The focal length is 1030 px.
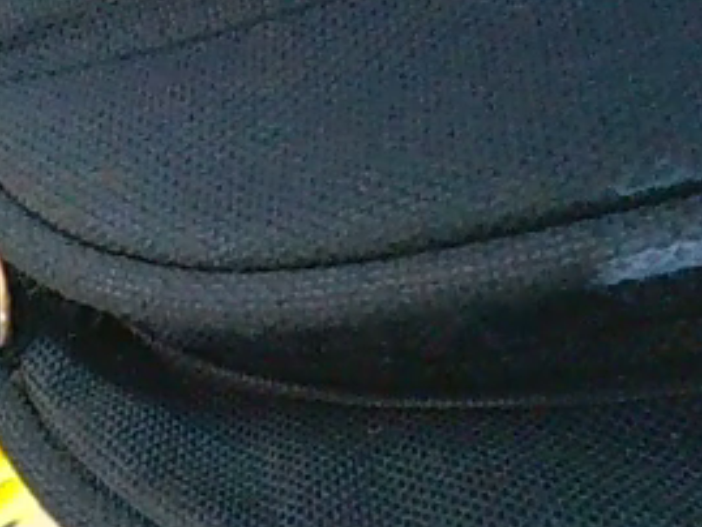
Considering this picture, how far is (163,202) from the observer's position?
80 millimetres

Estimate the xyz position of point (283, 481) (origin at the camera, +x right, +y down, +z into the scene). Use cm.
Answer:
(-0.6, 1.8, 8.3)

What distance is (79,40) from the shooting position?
0.285 feet

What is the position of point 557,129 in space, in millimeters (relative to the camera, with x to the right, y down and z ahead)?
(14, -9, 76)

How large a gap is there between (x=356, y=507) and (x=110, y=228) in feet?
0.10

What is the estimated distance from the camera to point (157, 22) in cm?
8.5

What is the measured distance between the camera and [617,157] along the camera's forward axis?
0.244 ft

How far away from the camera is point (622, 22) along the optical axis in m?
0.08

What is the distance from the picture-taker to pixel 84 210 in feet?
0.27

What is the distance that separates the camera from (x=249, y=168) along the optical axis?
80mm

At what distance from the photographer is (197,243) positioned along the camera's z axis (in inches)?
3.08

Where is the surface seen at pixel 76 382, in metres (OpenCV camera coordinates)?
(-0.024, 0.010, 0.089)

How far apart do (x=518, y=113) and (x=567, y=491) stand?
2.8 centimetres

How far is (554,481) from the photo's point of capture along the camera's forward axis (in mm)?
79
